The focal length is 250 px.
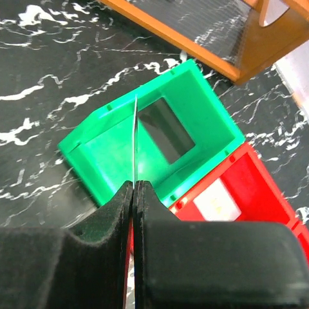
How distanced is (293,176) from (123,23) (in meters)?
0.372

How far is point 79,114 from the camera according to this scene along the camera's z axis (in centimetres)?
32.1

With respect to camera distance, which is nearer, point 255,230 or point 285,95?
point 255,230

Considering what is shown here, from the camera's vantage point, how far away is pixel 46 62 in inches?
12.55

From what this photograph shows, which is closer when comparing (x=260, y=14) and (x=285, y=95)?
(x=260, y=14)

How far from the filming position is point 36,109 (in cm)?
30.2

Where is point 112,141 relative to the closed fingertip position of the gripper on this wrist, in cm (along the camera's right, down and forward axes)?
(-4.2, -3.5, 17.9)

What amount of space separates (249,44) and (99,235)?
438 mm

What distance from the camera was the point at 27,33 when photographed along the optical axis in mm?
317

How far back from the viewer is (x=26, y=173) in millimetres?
283

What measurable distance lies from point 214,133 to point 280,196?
111 millimetres

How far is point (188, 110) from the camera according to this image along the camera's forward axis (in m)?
0.344

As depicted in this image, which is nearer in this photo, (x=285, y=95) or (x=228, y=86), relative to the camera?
(x=228, y=86)

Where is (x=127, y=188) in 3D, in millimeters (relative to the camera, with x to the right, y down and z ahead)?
(-14, 17, 127)

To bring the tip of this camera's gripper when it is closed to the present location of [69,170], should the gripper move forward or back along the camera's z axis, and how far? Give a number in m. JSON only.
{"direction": "forward", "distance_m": 0.153}

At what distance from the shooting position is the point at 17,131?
0.949ft

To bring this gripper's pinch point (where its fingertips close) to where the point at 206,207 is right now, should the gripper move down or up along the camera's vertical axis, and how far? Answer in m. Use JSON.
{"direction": "down", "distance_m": 0.056}

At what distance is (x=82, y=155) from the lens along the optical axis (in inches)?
10.53

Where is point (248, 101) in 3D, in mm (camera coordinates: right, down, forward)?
(159, -90, 433)

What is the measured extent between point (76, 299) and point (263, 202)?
33.0cm

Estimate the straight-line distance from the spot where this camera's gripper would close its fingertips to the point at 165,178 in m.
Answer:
0.198

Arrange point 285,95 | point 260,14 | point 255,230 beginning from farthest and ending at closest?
1. point 285,95
2. point 260,14
3. point 255,230

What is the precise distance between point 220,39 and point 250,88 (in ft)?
0.330

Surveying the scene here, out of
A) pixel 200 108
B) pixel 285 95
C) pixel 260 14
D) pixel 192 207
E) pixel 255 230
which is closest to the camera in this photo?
pixel 255 230

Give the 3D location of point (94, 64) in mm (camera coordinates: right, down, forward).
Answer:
(-81, -122, 343)

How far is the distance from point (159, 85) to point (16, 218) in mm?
215

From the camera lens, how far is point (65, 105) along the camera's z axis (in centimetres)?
31.7
